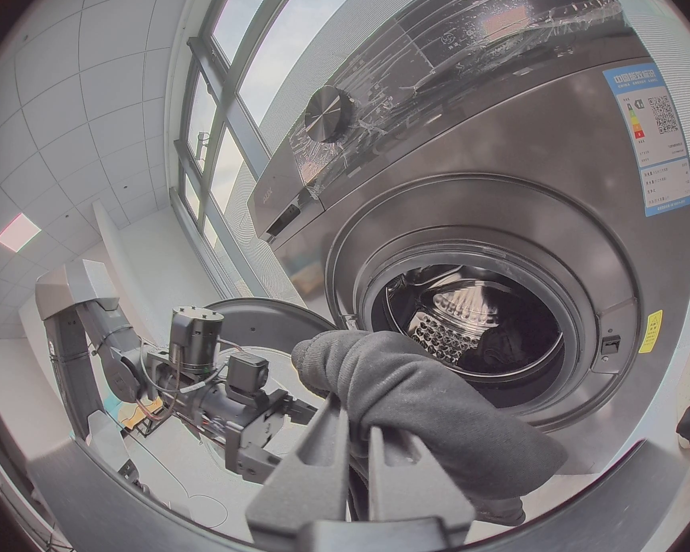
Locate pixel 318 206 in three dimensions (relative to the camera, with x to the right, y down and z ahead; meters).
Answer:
(-0.035, -0.091, 0.262)

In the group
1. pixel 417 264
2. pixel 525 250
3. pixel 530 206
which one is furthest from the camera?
pixel 417 264

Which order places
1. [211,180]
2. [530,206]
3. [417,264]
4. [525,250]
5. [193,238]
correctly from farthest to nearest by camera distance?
[193,238]
[211,180]
[417,264]
[525,250]
[530,206]

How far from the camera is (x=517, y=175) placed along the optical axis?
0.116m

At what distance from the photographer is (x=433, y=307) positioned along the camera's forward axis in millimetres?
594

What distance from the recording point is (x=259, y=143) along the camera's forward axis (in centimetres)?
118.9

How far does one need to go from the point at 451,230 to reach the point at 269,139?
143.4cm

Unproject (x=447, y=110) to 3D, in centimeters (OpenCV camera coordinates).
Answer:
(7.6, -12.6, 12.1)

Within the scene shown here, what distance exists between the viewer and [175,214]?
2856mm

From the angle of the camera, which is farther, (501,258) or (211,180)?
(211,180)

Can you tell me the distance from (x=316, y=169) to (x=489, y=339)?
1.512 feet

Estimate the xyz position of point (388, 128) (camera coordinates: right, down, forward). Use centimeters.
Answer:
(3.7, -12.9, 15.5)

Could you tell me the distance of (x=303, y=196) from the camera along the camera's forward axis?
265 mm

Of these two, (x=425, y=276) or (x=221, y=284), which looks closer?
(x=425, y=276)

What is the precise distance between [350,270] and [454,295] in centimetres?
37.8

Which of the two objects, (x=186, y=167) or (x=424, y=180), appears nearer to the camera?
(x=424, y=180)

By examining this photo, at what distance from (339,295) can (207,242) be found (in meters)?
3.422

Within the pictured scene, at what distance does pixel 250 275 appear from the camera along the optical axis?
2.405m

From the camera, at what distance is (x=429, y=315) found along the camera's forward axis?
591 mm

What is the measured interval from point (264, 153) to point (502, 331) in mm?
1520

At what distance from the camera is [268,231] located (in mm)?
367

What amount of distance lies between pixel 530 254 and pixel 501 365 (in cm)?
31.0

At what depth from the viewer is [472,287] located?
1.594 feet
